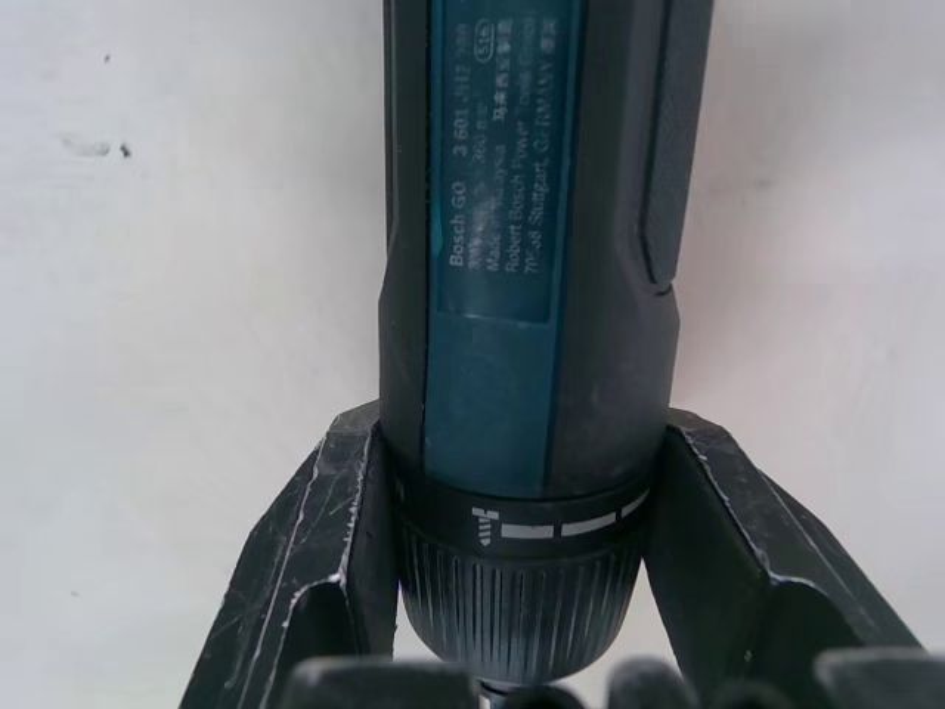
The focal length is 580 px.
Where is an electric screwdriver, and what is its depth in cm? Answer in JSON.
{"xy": [542, 117], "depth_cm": 5.7}
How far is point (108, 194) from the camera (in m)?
0.087
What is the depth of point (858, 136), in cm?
7.7
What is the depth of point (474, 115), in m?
0.058
